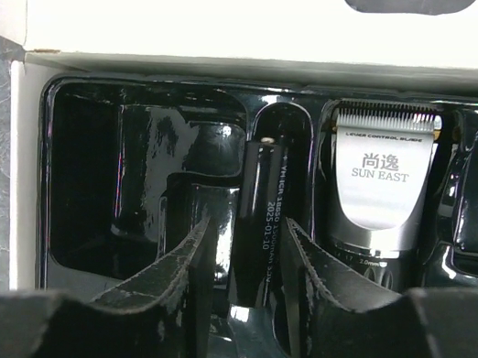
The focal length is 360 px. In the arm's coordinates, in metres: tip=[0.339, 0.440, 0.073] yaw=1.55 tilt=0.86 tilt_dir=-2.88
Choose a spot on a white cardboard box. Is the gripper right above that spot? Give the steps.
White cardboard box: pixel (265, 17)
Spot straight below the gripper: (249, 226)
Offset right in the image ~ 0.009 m
Offset up in the image ~ 0.081 m
Image right, in the arm's axes = (cos(yaw), sin(yaw)) = (cos(1.55), sin(1.55)) = (0.021, 1.000)
Image up, in the arm's axes = (-sin(yaw), cos(yaw)) = (-1.000, 0.021)
Move = offset right * image right + offset up * image up = 0.009 * (0.021, 1.000) + 0.081 * (-1.000, 0.021) = (-0.081, 0.011) m
Target = tip + move = (0.339, 0.440) + (-0.081, 0.011) = (0.258, 0.451) m
Distance to move = sqrt((-0.081)**2 + 0.011**2) = 0.082 m
Lined up (within 0.02 m)? 0.082 >= 0.02, so no
